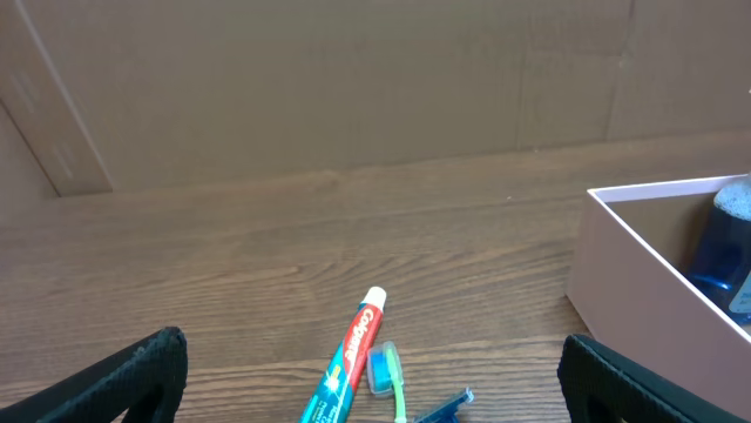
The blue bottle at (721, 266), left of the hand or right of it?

Right

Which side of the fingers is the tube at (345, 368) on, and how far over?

0.022 meters to the left

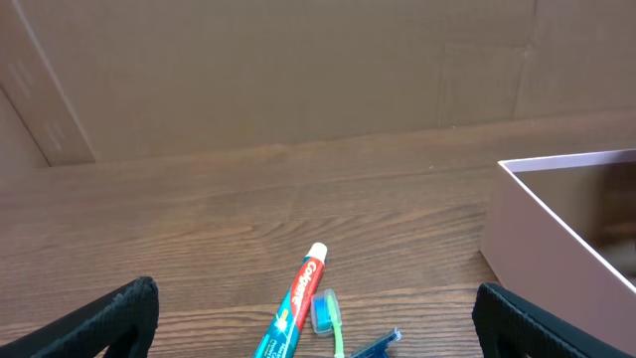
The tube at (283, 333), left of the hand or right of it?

Left

